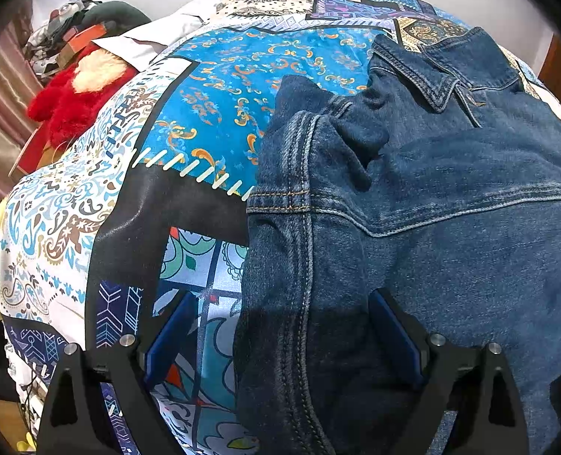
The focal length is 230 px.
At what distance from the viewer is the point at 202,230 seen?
11.3 cm

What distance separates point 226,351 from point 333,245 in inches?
2.99

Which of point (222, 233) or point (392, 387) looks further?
point (222, 233)

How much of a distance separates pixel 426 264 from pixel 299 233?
71 millimetres

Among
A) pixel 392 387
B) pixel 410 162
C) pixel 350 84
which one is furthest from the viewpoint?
pixel 350 84

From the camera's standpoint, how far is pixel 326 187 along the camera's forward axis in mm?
104

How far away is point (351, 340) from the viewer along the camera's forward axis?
0.09 metres

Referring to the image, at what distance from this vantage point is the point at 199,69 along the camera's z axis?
0.16m

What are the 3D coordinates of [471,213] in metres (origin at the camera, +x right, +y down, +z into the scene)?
(0.110, -0.008, 0.098)

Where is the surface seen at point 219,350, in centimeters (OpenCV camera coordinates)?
(-3.1, 6.3, 10.3)

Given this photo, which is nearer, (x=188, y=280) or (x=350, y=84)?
(x=188, y=280)

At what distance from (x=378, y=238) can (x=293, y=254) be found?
0.173ft

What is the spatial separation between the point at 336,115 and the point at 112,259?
150 mm

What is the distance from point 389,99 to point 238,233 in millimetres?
163

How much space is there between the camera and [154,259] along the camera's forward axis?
0.333 ft

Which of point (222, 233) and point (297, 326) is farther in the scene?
point (222, 233)

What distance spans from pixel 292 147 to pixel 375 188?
59 millimetres

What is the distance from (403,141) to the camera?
0.478 ft

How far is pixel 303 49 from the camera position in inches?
8.33

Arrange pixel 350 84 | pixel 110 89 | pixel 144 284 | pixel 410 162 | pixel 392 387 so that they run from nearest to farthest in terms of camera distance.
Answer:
1. pixel 392 387
2. pixel 144 284
3. pixel 410 162
4. pixel 350 84
5. pixel 110 89

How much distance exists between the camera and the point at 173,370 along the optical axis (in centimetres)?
9.3

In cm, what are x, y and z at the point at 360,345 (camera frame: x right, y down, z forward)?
(3.5, 5.2, 8.8)

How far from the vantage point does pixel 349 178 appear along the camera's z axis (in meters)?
0.12
